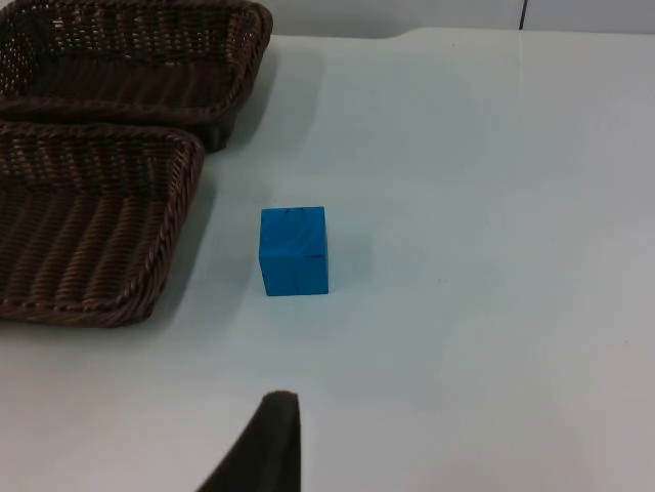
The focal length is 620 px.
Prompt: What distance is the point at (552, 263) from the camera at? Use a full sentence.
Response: The range from the camera to the point at (552, 263) is 0.492 metres.

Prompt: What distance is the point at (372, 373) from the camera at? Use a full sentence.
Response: The range from the camera to the point at (372, 373) is 0.439 metres.

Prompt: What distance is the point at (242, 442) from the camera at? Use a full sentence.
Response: The range from the camera to the point at (242, 442) is 0.095 metres.

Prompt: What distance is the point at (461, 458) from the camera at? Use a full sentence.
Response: The range from the camera to the point at (461, 458) is 0.397 metres.

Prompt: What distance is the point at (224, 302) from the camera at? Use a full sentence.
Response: The range from the camera to the point at (224, 302) is 0.485 metres.

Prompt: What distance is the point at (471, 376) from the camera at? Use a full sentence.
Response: The range from the camera to the point at (471, 376) is 0.433 metres.

